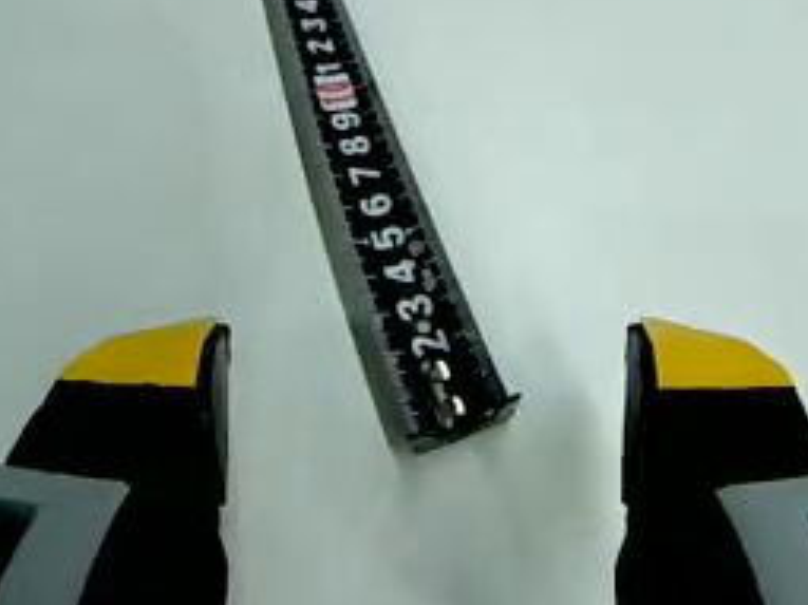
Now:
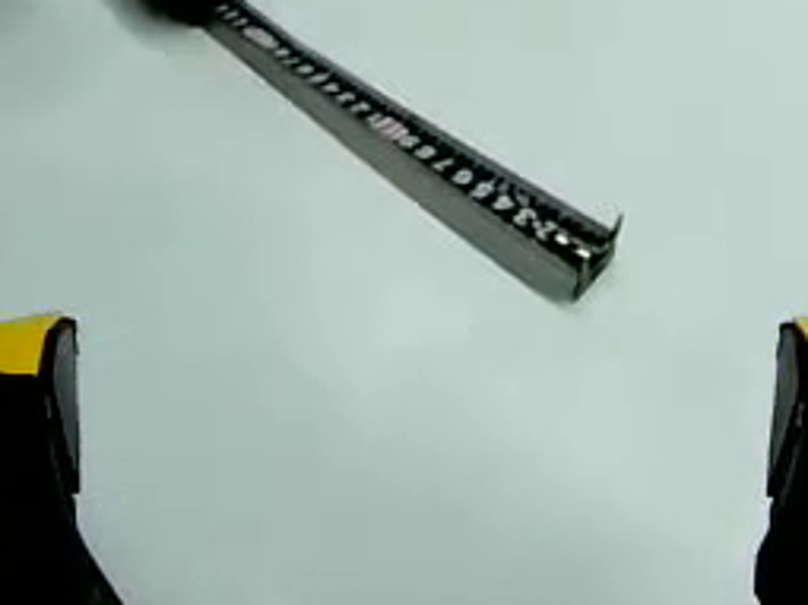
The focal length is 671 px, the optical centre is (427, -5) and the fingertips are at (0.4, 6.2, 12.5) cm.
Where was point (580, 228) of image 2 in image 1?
[472, 366]
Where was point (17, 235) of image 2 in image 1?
out of view
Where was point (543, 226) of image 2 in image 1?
[429, 335]
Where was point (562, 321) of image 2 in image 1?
[388, 468]
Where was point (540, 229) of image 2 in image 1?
[422, 338]
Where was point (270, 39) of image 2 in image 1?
out of view
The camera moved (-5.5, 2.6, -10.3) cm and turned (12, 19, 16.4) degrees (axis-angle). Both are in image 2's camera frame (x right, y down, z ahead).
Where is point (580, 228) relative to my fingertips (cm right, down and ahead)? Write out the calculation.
Match in image 1: (472, 366)
Lens distortion: large, but it mostly cancels out here
Without the rotation = (472, 366) rotated by (-12, -19, -16.4) degrees = (382, 579)
Shift in y = 579 - 228 = 351 px
Pixels from centre = 579 - (-5) = 584 px
Depth = (focal length * move down - pixels from centre * move ahead) / shift = (671 * 2.6 - 584 * (-10.3)) / 351 = (1744.6 - (-6015.2)) / 351 = 7759.8 / 351 = 22.1 cm
Right of the camera ~ 5.4 cm
Down from the camera ~ 8.2 cm
From the fingertips = (right, down, depth) - fingertips = (5.4, 8.2, 22.1) - (0.4, 6.2, 12.5) = (5.0, 2.0, 9.6) cm
Would the fingertips close on that exact spot? no
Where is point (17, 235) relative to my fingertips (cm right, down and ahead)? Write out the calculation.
Match in image 1: out of view, so can't triangulate
Depth by eye ~ 22.6 cm
Right of the camera ~ -16.9 cm
Down from the camera ~ 9.9 cm
From the fingertips = (right, down, depth) - fingertips = (-16.9, 9.9, 22.6) - (0.4, 6.2, 12.5) = (-17.3, 3.7, 10.1) cm
Would the fingertips close on that exact spot? no
